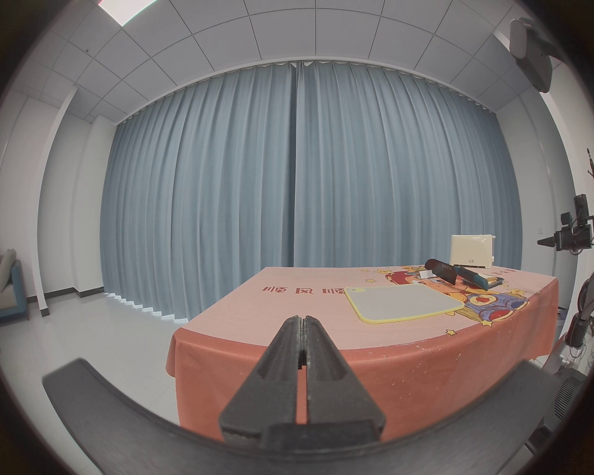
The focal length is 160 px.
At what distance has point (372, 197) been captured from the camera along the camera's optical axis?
1.185 metres

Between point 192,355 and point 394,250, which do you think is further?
point 394,250

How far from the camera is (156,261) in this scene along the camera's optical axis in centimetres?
135.9

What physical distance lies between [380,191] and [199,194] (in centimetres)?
157.1

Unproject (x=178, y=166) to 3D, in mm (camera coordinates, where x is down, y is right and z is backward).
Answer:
(-716, -1223, -1338)

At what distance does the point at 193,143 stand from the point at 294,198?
3.987 feet

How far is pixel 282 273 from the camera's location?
0.639m

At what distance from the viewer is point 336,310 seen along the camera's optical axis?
308 mm

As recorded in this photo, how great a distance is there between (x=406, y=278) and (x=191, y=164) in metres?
1.860

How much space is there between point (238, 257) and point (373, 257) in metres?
1.090

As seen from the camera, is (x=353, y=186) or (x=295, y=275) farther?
(x=353, y=186)

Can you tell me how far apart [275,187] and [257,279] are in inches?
34.68

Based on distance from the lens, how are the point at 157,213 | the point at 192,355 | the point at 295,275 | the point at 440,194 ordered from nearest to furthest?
the point at 192,355 → the point at 295,275 → the point at 440,194 → the point at 157,213

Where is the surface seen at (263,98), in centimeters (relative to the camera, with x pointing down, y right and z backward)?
(-136.1, -33.3, -127.0)

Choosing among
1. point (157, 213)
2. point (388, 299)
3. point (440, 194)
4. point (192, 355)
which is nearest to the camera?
point (192, 355)

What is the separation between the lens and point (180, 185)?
1.338 m

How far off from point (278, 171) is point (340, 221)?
25.08 inches

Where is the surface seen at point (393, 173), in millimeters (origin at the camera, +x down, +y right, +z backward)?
(-520, 795, -1166)

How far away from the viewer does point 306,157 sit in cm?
123.2

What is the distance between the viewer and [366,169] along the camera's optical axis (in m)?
1.199

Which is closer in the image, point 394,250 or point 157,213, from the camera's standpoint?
point 394,250

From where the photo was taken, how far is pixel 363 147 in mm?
1200

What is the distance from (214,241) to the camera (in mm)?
1311
